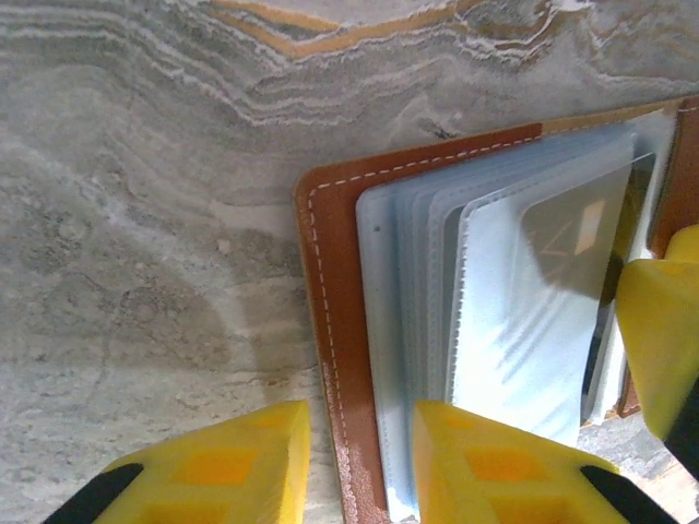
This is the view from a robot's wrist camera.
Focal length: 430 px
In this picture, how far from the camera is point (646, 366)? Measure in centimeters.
9.6 cm.
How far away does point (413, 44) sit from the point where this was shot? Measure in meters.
0.078 m.
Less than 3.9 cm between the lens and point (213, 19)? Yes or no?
No.
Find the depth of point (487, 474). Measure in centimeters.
7.0 cm.
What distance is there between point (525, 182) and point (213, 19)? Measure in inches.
2.3 in.
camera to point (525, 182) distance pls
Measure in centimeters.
7.8 cm.
